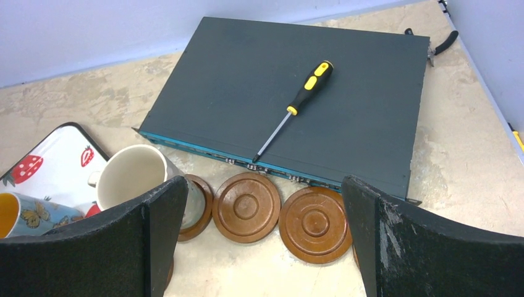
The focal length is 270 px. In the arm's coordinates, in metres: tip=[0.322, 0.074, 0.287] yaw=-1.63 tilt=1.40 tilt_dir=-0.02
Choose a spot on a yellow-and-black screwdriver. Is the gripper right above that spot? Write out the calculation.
Yellow-and-black screwdriver: at (319, 75)
Where the gripper would land: (306, 251)
Gap right in the image ≈ 0.042 m
Gap up in the image ≈ 0.247 m
Image right, in the arm's axes = (cos(yaw), sin(yaw)) = (cos(-1.63), sin(-1.63)) = (-0.059, -0.998)
Image up, in the arm's axes = (-sin(yaw), cos(yaw)) = (0.998, -0.059)
Move = gap right × image right + gap up × image up = 0.042 × (-0.059, -0.998) + 0.247 × (0.998, -0.059) = (0.244, -0.056) m
Goal = tip + move = (0.322, 0.074) + (0.244, -0.056) = (0.566, 0.018) m
Length of the move = √(0.244² + (-0.056)²) = 0.250 m
Lined up (within 0.02 m)? 0.250 ≥ 0.02, so no
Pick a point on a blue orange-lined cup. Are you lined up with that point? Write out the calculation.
Blue orange-lined cup: at (31, 216)
Where the gripper would land: (306, 251)
Gap right in the image ≈ -0.368 m
Gap up in the image ≈ 0.039 m
Image right, in the arm's axes = (cos(yaw), sin(yaw)) = (cos(-1.63), sin(-1.63)) = (-0.059, -0.998)
Image up, in the arm's axes = (-sin(yaw), cos(yaw)) = (0.998, -0.059)
Move = gap right × image right + gap up × image up = -0.368 × (-0.059, -0.998) + 0.039 × (0.998, -0.059) = (0.061, 0.365) m
Goal = tip + move = (0.322, 0.074) + (0.061, 0.365) = (0.383, 0.439) m
Length of the move = √(0.061² + 0.365²) = 0.370 m
Lined up (within 0.02 m)? 0.370 ≥ 0.02, so no
